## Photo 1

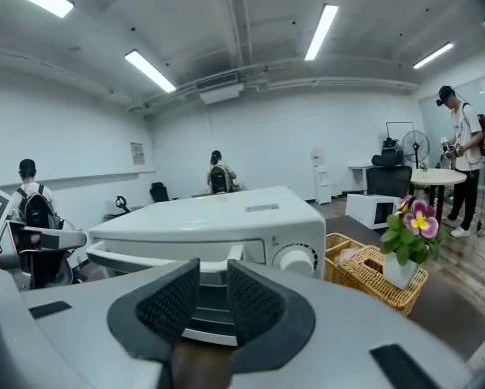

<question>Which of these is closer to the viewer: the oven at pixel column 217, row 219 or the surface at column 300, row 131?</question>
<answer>The oven at pixel column 217, row 219</answer>
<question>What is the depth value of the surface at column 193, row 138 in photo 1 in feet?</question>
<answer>11.7ft</answer>
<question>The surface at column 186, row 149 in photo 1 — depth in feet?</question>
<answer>11.9ft</answer>
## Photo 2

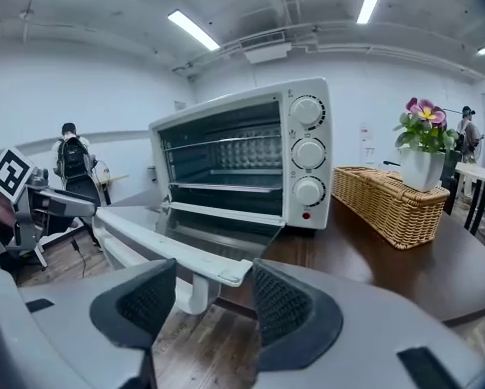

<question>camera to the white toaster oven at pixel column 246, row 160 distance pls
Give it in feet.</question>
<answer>1.8ft</answer>
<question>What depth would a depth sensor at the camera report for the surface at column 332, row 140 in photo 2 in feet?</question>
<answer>0.7ft</answer>
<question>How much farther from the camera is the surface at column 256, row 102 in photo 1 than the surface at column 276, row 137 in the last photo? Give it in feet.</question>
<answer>9.3ft</answer>
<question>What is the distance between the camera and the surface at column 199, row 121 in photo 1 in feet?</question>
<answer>11.4ft</answer>
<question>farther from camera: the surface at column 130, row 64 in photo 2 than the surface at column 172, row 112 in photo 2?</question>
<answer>No</answer>
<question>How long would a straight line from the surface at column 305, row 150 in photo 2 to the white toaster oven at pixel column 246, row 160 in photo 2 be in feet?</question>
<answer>1.1ft</answer>
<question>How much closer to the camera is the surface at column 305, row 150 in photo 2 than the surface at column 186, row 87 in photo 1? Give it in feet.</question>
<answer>8.1ft</answer>
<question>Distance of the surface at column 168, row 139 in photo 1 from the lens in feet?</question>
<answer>11.8ft</answer>
